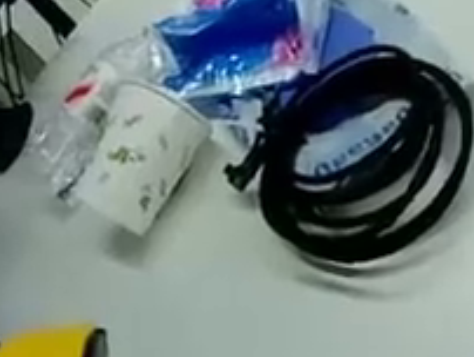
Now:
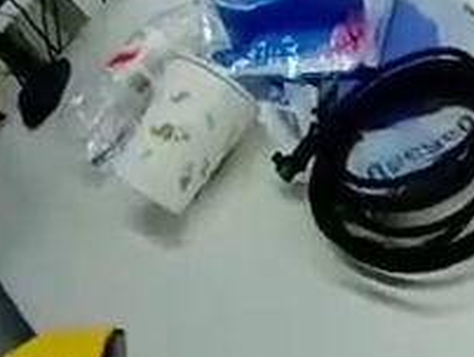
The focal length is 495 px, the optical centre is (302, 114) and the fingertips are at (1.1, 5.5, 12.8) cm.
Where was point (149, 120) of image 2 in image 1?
[105, 145]
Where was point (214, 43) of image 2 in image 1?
[164, 69]
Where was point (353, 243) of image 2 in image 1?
[305, 240]
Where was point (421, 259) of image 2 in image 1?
[369, 248]
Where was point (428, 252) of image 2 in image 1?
[375, 240]
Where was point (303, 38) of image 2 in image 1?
[247, 55]
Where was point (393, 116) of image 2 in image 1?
[336, 117]
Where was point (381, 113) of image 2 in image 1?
[324, 116]
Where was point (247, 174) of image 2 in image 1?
[203, 190]
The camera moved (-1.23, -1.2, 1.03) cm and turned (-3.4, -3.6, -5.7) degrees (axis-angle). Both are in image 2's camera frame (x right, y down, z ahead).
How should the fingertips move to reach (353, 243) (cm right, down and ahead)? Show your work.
Match in image 1: (305, 240)
Lens distortion: small
Corrected for the turn = (305, 240) rotated by (3.4, 3.6, 5.7) degrees = (325, 211)
Parallax in y = 211 - 243 = -32 px
Pixels from centre = 211 - 114 = 97 px
Depth = (focal length * move down - pixels from centre * move ahead) / parallax = (495 * (-1.2) - 97 * 1.03) / (-32) = (-594 - 99.91) / (-32) = -693.91 / (-32) = 21.7 cm
Right of the camera: about 2.3 cm
Down from the camera: about 5.8 cm
Offset = (right, down, depth) - fingertips = (2.3, 5.8, 21.7) - (1.1, 5.5, 12.8) = (1.2, 0.3, 8.9) cm
Between the fingers? no
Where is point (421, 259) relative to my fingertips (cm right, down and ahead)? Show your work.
Match in image 1: (369, 248)
Lens distortion: too large to triangulate
Estimated depth: about 19.0 cm
Right of the camera: about 4.8 cm
Down from the camera: about 5.9 cm
Offset = (right, down, depth) - fingertips = (4.8, 5.9, 19.0) - (1.1, 5.5, 12.8) = (3.7, 0.4, 6.2) cm
Between the fingers? no
